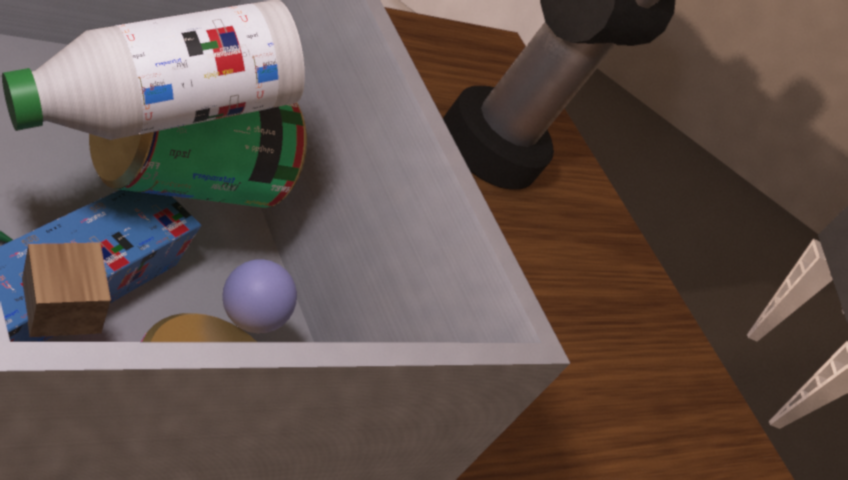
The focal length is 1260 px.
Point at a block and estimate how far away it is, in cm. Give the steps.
Location: (65, 289)
Endpoints: (24, 291), (107, 286)
Span in the image = sqrt((107 - 24)^2 + (291 - 286)^2) = 83 px
Real span: about 4.1 cm
Distance = focal length * real span / span in the image = 1260 * 4.1 / 83 = 62.2 cm
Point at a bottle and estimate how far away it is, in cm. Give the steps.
Location: (164, 73)
Endpoints: (143, 21), (163, 128)
Span in the image = sqrt((163 - 143)^2 + (128 - 21)^2) = 109 px
Real span: about 5.5 cm
Distance = focal length * real span / span in the image = 1260 * 5.5 / 109 = 63.6 cm
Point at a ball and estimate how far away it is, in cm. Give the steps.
Location: (259, 296)
Endpoints: (222, 296), (296, 296)
Span in the image = 296 - 222 = 74 px
Real span: about 4.2 cm
Distance = focal length * real span / span in the image = 1260 * 4.2 / 74 = 71.5 cm
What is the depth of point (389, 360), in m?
0.573
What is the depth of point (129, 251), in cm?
71.3
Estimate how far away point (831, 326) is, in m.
3.009
